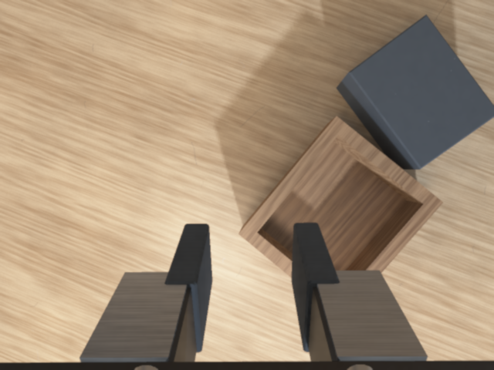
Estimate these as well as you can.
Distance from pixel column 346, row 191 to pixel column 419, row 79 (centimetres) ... 7.1
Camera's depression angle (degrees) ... 86
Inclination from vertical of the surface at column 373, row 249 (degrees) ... 0
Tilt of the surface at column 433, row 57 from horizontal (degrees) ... 0
